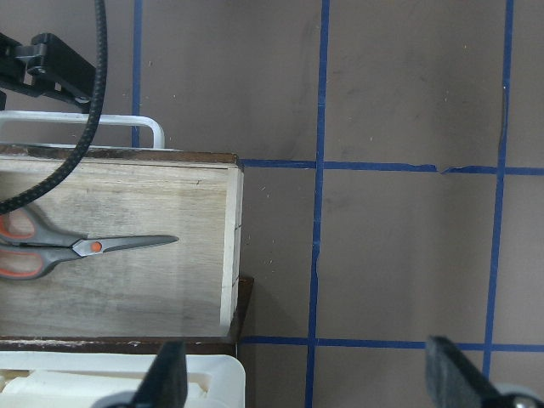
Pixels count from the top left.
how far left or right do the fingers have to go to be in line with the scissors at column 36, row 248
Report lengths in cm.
25.2 left

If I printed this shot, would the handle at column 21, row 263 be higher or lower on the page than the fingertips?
higher

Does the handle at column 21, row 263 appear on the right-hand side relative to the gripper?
no

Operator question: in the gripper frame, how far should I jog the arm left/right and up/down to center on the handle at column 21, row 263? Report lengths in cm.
27.0 left; 2.6 down

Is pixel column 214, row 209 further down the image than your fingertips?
no

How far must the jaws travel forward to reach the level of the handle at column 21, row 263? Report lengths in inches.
9.3

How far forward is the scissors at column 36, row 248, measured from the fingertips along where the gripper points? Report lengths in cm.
23.3

